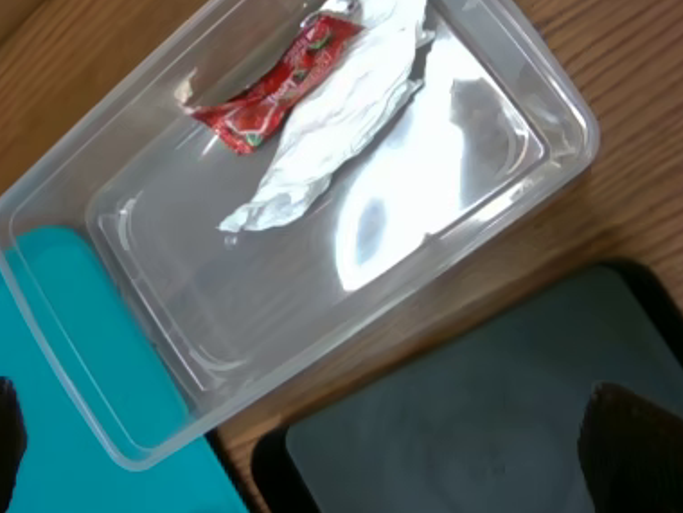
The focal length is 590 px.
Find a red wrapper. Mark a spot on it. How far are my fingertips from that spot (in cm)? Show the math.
Where the fingertips would meet: at (297, 412), depth: about 9.5 cm
Red wrapper: at (245, 119), depth: about 39.2 cm
Ahead = object depth - fingertip depth = 39.2 - 9.5 = 29.7 cm
Right of the fingertips: about -3.5 cm
Down from the fingertips: about -8.7 cm
Straight-line distance = sqrt(ahead^2 + right^2 + down^2) = sqrt(29.7^2 + (-3.5)^2 + (-8.7)^2) = 31.1 cm
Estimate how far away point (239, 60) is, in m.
0.40
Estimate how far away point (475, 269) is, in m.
0.38
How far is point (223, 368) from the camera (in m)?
0.42
